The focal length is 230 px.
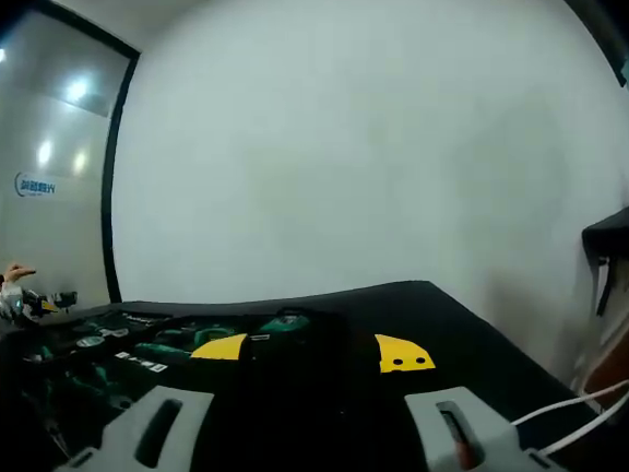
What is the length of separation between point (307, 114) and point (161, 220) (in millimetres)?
633

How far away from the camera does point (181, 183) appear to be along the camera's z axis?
2.279 ft

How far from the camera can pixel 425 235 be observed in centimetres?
52.2

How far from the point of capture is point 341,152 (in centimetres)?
56.6

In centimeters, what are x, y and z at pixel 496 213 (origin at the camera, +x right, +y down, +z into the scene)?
(47.6, -5.6, 46.7)

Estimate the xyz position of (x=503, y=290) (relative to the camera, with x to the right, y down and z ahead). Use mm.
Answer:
(518, 150, 463)

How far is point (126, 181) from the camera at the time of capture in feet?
2.582

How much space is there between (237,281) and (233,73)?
2.353ft

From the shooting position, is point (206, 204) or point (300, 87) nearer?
point (300, 87)

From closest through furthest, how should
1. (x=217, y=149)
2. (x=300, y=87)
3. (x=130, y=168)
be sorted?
(x=300, y=87) < (x=217, y=149) < (x=130, y=168)

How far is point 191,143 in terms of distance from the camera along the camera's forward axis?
0.684 m

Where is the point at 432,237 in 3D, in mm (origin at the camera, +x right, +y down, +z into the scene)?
(290, 5, 516)

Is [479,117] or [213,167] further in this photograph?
[213,167]

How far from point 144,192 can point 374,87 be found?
917 mm

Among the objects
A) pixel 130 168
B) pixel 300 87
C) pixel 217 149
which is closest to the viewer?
pixel 300 87

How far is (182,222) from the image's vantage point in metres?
0.695

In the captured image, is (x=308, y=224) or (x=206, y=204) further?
(x=206, y=204)

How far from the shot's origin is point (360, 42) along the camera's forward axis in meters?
0.534

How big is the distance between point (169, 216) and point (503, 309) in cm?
111.2

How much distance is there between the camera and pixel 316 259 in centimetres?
59.0

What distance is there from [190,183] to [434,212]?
740mm

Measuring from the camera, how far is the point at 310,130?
1.913 feet

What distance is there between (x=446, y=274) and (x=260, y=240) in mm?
500
